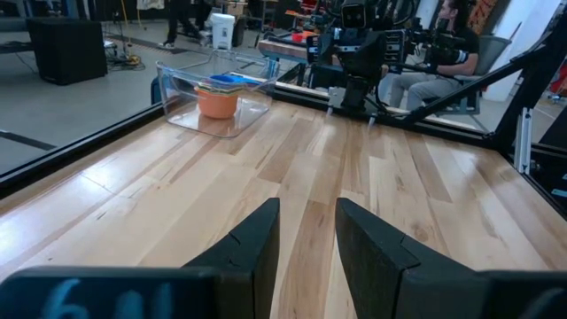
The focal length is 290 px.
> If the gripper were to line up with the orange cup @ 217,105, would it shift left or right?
Left.
